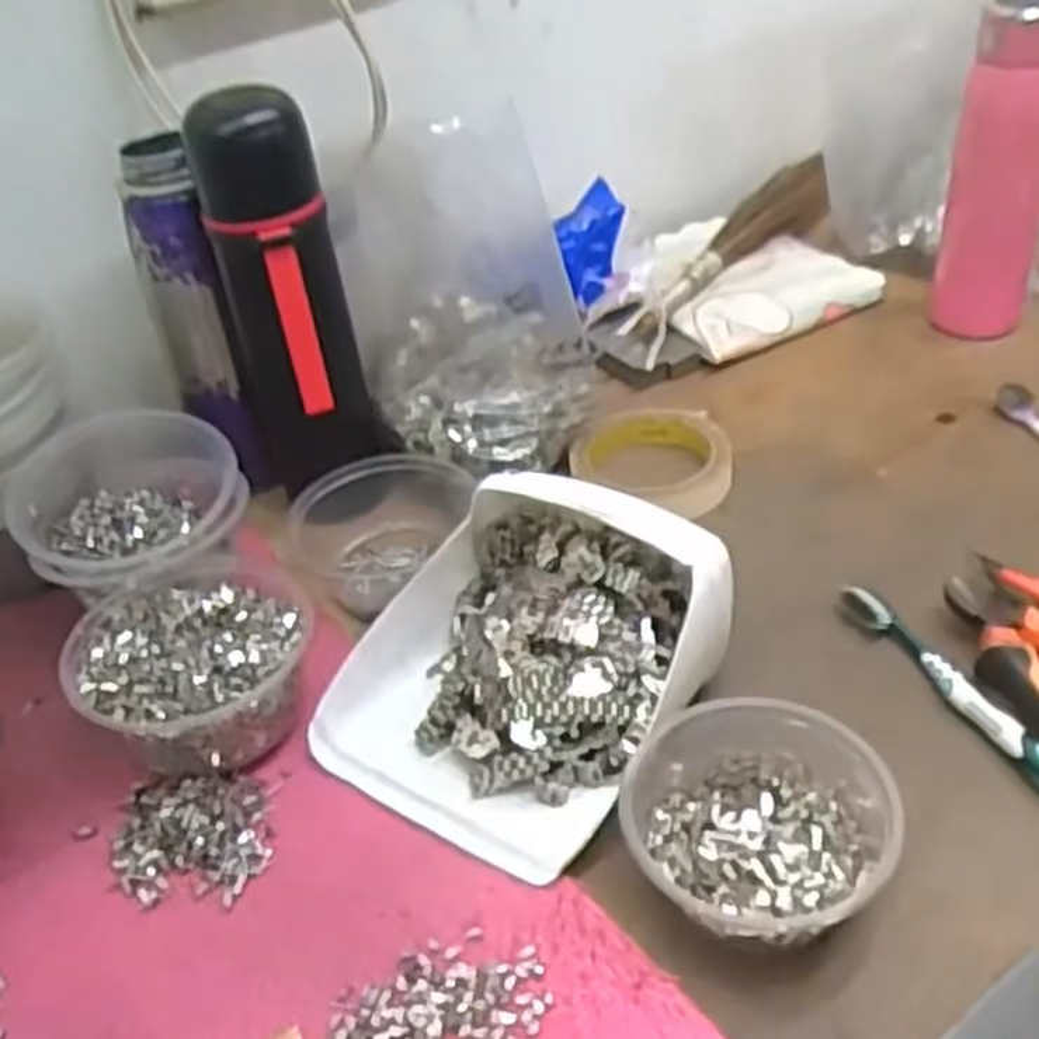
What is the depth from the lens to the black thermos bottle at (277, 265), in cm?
61.6
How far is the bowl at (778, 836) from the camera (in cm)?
45.3
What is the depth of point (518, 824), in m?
0.48
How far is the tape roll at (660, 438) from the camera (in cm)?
67.3
